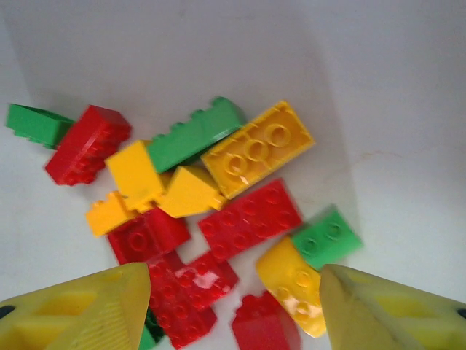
**If a person has spotted the small green brick at x=326, y=237, is looking rightward in the picture the right advice for finding the long orange-yellow brick at x=255, y=149?**
no

**Tracing a straight line with your finger from the small green brick at x=326, y=237 toward the long orange-yellow brick at x=255, y=149, do you move right or left?**
left

